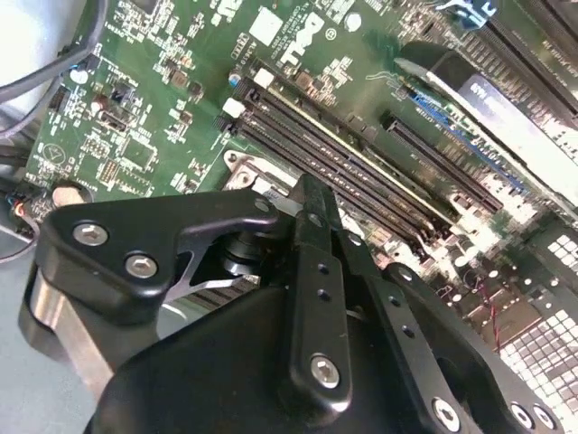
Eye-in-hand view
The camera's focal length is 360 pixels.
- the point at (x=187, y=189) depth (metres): 0.22
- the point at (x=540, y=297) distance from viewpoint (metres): 0.23
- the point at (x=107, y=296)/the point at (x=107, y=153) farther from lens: point at (x=107, y=153)
